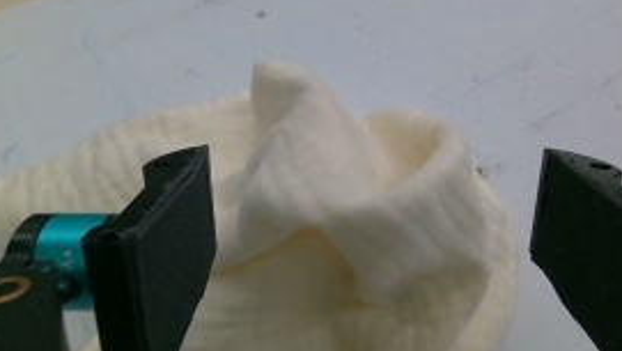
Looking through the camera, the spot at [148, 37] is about 28 cm away.
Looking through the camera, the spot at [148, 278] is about 7 cm away.
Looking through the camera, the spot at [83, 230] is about 8 cm away.
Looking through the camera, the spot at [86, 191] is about 19 cm away.
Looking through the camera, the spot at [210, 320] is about 13 cm away.
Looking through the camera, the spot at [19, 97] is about 26 cm away.
